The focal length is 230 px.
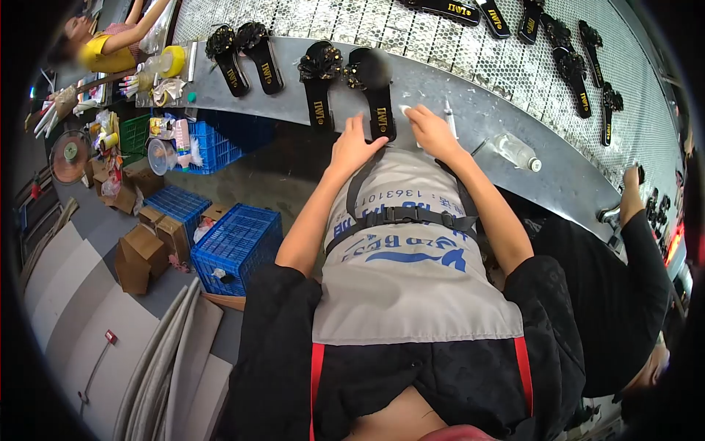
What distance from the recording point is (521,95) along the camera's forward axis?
45.5 cm

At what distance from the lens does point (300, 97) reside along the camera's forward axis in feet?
1.750

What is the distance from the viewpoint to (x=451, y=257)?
0.850 ft

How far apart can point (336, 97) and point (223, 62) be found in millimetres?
369

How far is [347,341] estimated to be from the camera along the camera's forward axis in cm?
16.9

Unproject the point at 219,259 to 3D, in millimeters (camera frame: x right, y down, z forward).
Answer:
(-844, 297, 1176)

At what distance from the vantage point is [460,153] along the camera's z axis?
40.1cm

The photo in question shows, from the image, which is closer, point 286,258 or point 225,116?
point 286,258

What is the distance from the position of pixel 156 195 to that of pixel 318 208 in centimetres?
225.5

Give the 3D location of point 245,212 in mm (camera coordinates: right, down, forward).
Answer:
(-903, 13, 1679)

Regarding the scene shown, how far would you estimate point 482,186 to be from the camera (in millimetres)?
379

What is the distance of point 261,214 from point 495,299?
1.729 meters

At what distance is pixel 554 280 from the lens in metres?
0.203

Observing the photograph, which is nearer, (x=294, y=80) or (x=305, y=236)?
(x=305, y=236)

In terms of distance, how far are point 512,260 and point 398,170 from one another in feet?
0.911

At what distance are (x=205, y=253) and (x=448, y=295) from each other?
1445 mm

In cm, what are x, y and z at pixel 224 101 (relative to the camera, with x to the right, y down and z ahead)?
(-41.9, -34.5, 56.2)

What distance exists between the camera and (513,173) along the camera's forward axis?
54.4 centimetres

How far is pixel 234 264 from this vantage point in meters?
1.176

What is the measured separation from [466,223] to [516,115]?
40.7 cm

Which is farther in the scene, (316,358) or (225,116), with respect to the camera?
(225,116)

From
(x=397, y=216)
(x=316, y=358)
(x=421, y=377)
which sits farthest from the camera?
(x=397, y=216)

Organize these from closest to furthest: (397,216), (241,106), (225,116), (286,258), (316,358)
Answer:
(316,358), (397,216), (286,258), (241,106), (225,116)
